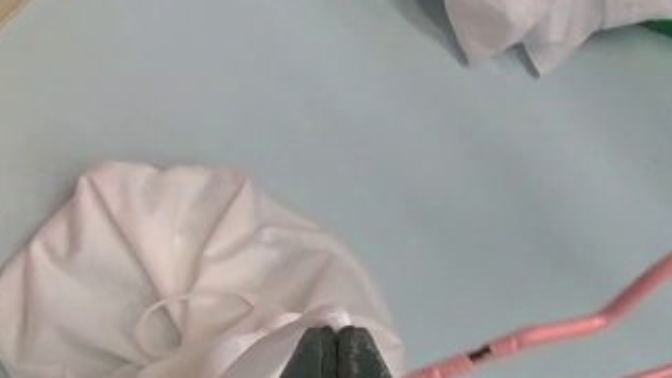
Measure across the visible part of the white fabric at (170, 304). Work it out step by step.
Physical size ≈ 17.6 cm
Endpoints: (14, 376), (327, 233)
Size in pixels = √((327 - 14)² + (376 - 233)²) = 344 px
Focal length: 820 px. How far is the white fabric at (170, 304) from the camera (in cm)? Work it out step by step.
Distance from the camera = focal length · physical size / size in pixels = 820 · 17.6 / 344 = 42.0 cm
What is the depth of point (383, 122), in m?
0.510
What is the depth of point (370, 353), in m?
0.129
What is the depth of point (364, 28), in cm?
53.2
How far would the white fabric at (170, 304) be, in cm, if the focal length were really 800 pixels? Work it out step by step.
Distance from the camera = focal length · physical size / size in pixels = 800 · 17.6 / 344 = 40.9 cm
